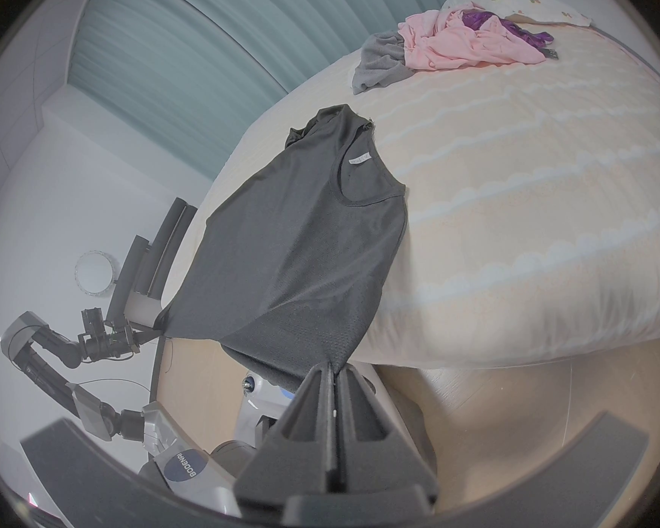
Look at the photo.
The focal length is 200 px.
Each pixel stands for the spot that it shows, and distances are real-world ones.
The spot at x=380, y=219 and the spot at x=175, y=410 are 2.16 m apart.
Seen from the camera, the spot at x=401, y=290 lies at a depth of 0.16 m.
Looking through the camera, the spot at x=245, y=423 is about 0.41 m away.
The spot at x=175, y=410 appears at a camera distance of 1.17 m.
From the camera, the spot at x=310, y=139 is more distant than the spot at x=380, y=219 by 0.16 m.
The camera depth at the spot at x=208, y=379 is 1.06 m.
